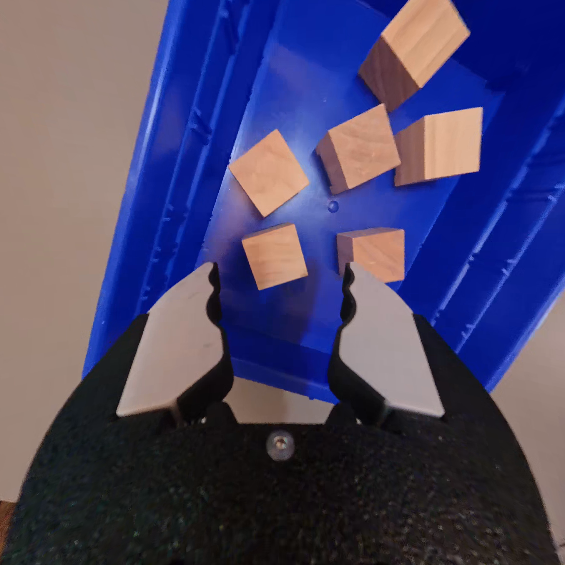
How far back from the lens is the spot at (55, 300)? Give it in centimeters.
About 20.4 cm.
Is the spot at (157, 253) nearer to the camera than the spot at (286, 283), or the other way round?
That's the spot at (157, 253).
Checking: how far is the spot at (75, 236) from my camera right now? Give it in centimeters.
Maybe 19.2 cm.
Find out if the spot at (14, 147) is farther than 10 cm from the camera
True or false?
True.
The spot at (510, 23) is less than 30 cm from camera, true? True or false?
True.
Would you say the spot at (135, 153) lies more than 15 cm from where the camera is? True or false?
False.
